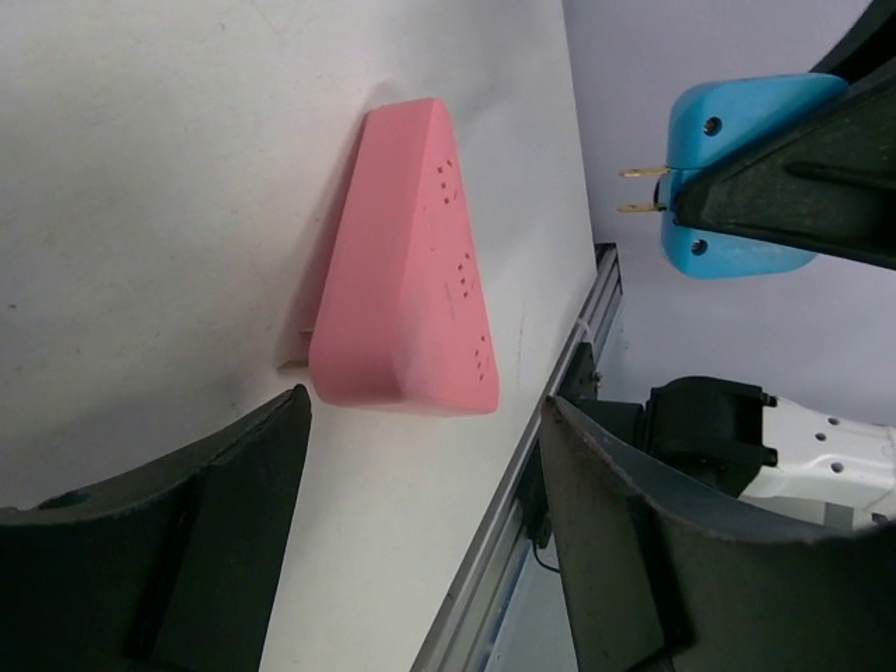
[request] If a zoomed-in crop is centered on the blue plug and I want it on the pink socket block at column 402, row 336 instead, which way do I slide the crop, left or right?
[reply] Left.
[request] Claim one: the blue plug sits left of the pink socket block at column 402, row 336. Claim two: the blue plug sits right of the pink socket block at column 402, row 336. Which claim is false, the second claim or the first claim?
[reply] The first claim.
